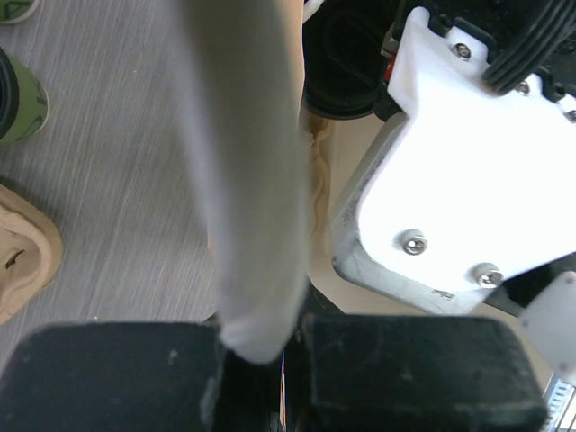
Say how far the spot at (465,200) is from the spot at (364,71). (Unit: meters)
It's about 0.17 m.
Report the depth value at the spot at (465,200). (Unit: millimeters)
Around 74 mm.
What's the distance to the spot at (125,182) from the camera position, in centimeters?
33 cm, roughly.
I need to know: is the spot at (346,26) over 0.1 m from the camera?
yep
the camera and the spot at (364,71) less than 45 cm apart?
yep
